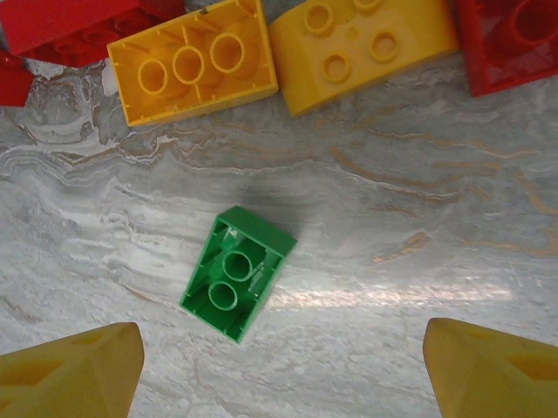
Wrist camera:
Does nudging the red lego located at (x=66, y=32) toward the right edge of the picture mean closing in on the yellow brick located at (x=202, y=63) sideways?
yes

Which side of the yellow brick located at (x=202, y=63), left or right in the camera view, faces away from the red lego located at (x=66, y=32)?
right

